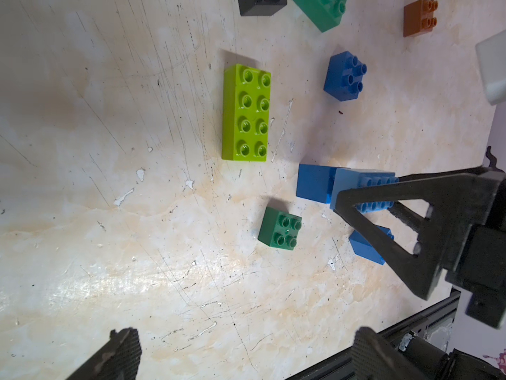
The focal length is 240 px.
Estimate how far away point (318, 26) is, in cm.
22.4
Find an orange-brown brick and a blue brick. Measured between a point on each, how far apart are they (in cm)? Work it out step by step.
Orange-brown brick: pixel (416, 21), depth ≈ 28.9 cm
Blue brick: pixel (346, 70), depth ≈ 23.0 cm
Gap across the image ≈ 14.1 cm
Depth gap = 28.9 − 23.0 = 5.9 cm
Total distance = √(gap across the image² + depth gap²) = √(14.1² + 5.9²) = 15.3 cm
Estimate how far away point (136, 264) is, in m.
0.175
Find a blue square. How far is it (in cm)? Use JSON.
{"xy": [349, 178], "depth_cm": 18.8}
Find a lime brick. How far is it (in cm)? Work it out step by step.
Location: (246, 82)
Opposite edges: (223, 112), (268, 113)
Span in pixels = √((268 − 223)² + (113 − 112)²) = 45 px
Actual span ≈ 3.5 cm
Depth = focal length × actual span ÷ span in pixels = 240 × 3.5 ÷ 45 = 18.7 cm
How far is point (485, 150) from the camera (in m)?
0.555
